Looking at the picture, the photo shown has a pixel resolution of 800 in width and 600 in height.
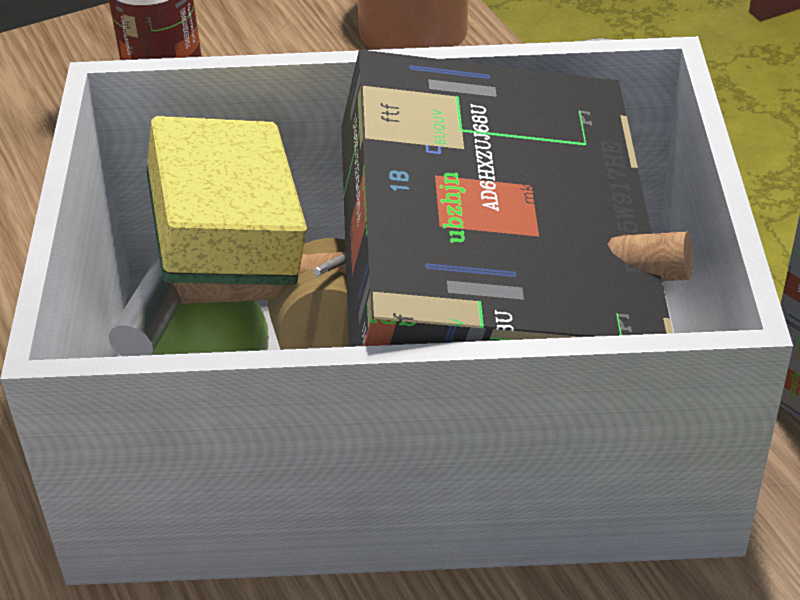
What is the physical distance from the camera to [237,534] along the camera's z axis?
0.799 metres

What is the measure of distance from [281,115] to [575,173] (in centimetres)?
20.7

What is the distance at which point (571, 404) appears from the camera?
734mm

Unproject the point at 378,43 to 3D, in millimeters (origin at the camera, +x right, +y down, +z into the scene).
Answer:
(-17, -204, 1179)

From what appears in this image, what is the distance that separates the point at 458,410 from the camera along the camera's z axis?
73.4cm

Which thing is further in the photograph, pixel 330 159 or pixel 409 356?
pixel 330 159

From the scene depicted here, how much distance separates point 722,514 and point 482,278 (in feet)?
0.639

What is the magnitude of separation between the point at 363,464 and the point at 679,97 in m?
0.314

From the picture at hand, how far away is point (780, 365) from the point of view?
0.719m

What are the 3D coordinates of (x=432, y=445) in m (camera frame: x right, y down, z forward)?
(0.017, 0.074, 0.753)

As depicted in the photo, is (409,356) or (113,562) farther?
(113,562)

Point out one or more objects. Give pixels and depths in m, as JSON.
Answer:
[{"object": "sponge", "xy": [223, 202], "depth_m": 0.802}]

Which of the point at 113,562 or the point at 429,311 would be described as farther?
the point at 113,562

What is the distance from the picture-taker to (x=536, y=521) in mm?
800

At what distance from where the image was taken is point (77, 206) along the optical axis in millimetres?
843

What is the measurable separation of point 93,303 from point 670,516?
1.167 feet

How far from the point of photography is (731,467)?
2.534 feet

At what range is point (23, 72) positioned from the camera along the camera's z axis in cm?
118.1
